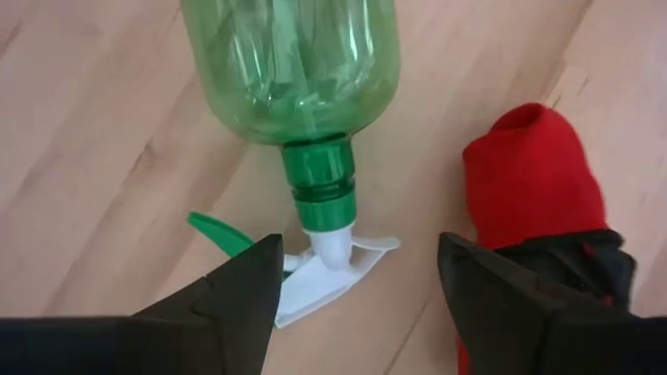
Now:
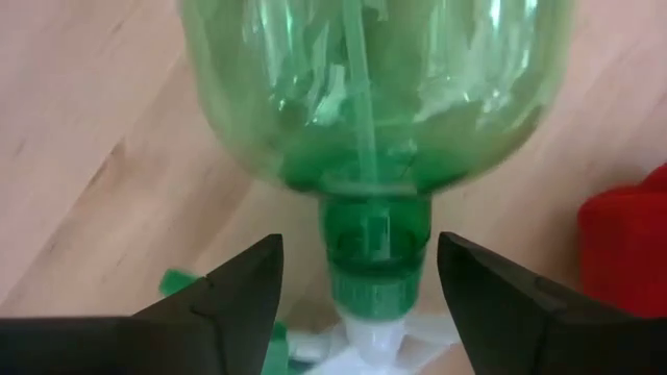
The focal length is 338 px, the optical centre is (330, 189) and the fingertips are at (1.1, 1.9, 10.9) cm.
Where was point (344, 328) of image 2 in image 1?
[310, 243]
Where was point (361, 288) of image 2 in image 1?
[313, 208]
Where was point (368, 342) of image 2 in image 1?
[326, 249]
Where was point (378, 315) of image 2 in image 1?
[329, 227]
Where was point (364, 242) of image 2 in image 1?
[312, 174]
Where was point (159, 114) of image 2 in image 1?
[175, 118]
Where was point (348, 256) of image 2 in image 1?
[303, 187]
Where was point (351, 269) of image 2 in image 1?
[305, 197]
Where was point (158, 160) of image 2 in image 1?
[176, 149]
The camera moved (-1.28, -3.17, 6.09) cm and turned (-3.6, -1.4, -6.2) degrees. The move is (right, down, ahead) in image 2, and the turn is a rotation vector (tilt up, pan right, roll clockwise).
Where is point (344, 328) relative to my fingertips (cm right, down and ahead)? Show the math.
Same point in image 1: (310, 243)
Lens distortion: small
Without the rotation = (310, 243) rotated by (3.6, 1.4, 6.2) degrees = (314, 219)
Disparity in y = 219 - 328 = -109 px
Pixels from centre = 219 - 189 = 30 px
Depth = (focal length · move down - pixels from centre · move ahead) / disparity = (338 · (-3.17) - 30 · 6.09) / (-109) = (-1071.46 - 182.7) / (-109) = -1254.16 / (-109) = 11.5 cm
Right of the camera = (x - centre x) · depth / focal length = (344 - 330) · 11.5 / 338 = 0.5 cm
Down from the camera = (y - centre y) · depth / focal length = (328 - 189) · 11.5 / 338 = 4.7 cm
From the fingertips = (right, down, depth) - fingertips = (0.5, 4.7, 11.5) - (1.1, 1.9, 10.9) = (-0.6, 2.8, 0.6) cm
Between the fingers? no
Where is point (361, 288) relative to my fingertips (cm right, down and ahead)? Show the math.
Same point in image 1: (313, 208)
Lens distortion: small
Without the rotation = (313, 208) rotated by (3.6, 1.4, 6.2) degrees = (320, 185)
Disparity in y = 185 - 288 = -103 px
Pixels from centre = 185 - 189 = -4 px
Depth = (focal length · move down - pixels from centre · move ahead) / disparity = (338 · (-3.17) - (-4) · 6.09) / (-103) = (-1071.46 - (-24.36)) / (-103) = -1047.1 / (-103) = 10.2 cm
Right of the camera = (x - centre x) · depth / focal length = (361 - 330) · 10.2 / 338 = 0.9 cm
Down from the camera = (y - centre y) · depth / focal length = (288 - 189) · 10.2 / 338 = 3.0 cm
From the fingertips = (right, down, depth) - fingertips = (0.9, 3.0, 10.2) - (1.1, 1.9, 10.9) = (-0.2, 1.1, -0.7) cm
Between the fingers? yes
